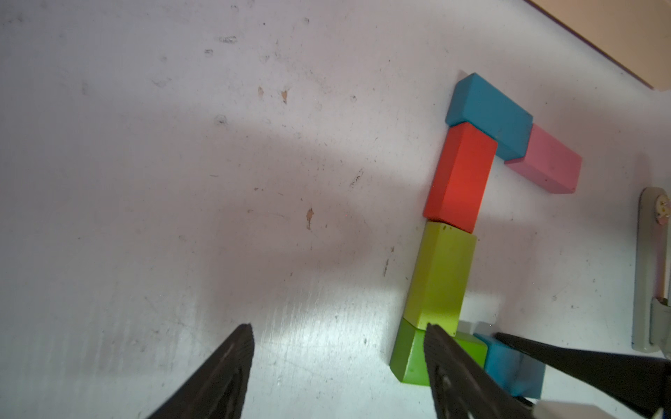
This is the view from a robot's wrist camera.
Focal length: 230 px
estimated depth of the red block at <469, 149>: 14.5 centimeters
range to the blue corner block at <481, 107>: 14.9 centimeters
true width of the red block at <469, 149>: 3.2 centimeters
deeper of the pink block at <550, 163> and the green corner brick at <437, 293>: the pink block
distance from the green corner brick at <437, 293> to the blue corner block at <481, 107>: 11.2 centimeters
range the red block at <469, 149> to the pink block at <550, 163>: 7.6 centimeters
